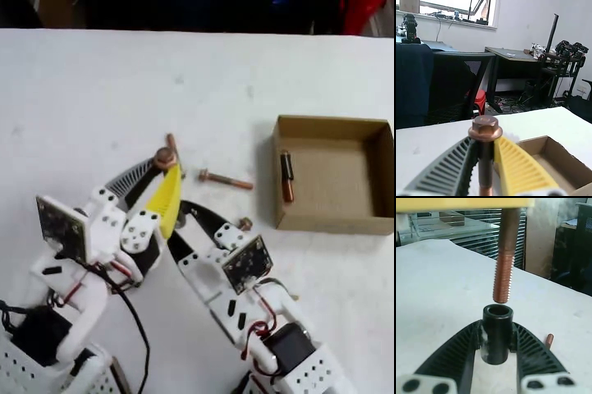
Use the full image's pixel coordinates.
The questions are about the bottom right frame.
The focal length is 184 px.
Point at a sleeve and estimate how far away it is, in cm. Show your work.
Location: (497, 341)
Edge pixels: (481, 333), (512, 335)
Apparent size = √((512 − 481)² + (335 − 333)²) = 31 px
Physical size ≈ 2.0 cm
Distance = focal length × physical size ÷ apparent size = 184 × 2.0 ÷ 31 = 11.9 cm
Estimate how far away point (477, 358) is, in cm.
25.8
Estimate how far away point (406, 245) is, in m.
0.643
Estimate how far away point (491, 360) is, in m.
0.124
